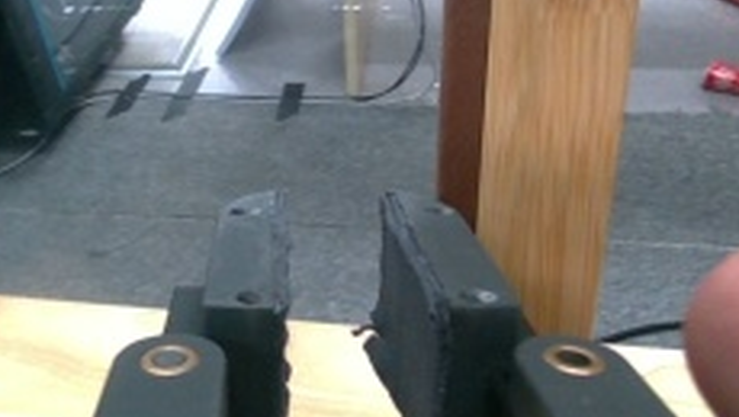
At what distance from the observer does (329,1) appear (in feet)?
6.390

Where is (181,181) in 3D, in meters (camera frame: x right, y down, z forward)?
(-0.390, -0.057, 1.407)

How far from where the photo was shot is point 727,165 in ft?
4.625

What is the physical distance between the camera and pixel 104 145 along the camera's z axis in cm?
150.2

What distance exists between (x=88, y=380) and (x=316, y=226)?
102.8 cm

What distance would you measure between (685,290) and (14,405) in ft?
3.675

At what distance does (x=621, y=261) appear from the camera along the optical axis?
1233 millimetres

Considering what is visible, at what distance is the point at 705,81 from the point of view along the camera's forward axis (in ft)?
5.255

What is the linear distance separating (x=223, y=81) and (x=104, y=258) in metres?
0.594

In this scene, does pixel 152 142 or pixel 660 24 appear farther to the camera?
pixel 660 24

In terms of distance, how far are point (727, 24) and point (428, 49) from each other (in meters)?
0.711

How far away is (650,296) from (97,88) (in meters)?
1.296

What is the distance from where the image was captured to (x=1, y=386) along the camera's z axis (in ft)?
0.910

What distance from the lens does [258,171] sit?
1.423 meters

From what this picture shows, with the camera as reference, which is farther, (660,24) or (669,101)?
(660,24)

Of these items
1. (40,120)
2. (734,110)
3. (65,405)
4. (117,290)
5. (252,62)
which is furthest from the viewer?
(252,62)

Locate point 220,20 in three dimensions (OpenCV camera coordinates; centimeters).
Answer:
(-40.9, -51.2, 186.2)

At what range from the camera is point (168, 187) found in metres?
1.397

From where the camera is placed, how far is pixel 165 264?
124.3 cm

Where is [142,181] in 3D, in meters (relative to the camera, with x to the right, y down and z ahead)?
(-0.473, -0.057, 1.409)

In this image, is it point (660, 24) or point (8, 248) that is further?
point (660, 24)

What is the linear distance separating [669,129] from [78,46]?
52.22 inches

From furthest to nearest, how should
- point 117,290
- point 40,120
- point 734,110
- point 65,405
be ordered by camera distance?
1. point 734,110
2. point 40,120
3. point 117,290
4. point 65,405
